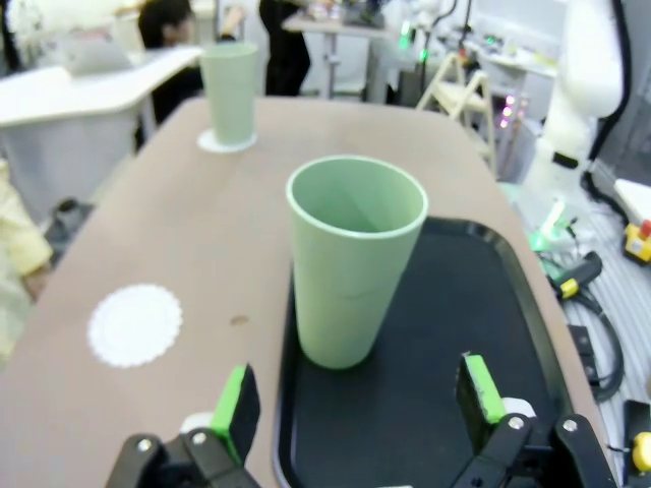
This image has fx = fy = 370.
Question: what is distance between the spot at pixel (80, 225) and the bare white coaster at (133, 323)
Tell me briefly.
Answer: Roughly 3.1 ft.

Question: Where along the depth axis is the bare white coaster at (133, 323), counting from the camera? Tell me briefly.
Answer: That's 1.1 ft.

Question: Depth-wise, which is further back, the spot at pixel (489, 357) or the spot at pixel (349, 57)? Tell me briefly.
Answer: The spot at pixel (349, 57) is further.

Question: Can you tell how far the spot at pixel (458, 29) is from the camera? Tell me briefly.
Answer: It's roughly 7.2 ft from the lens.

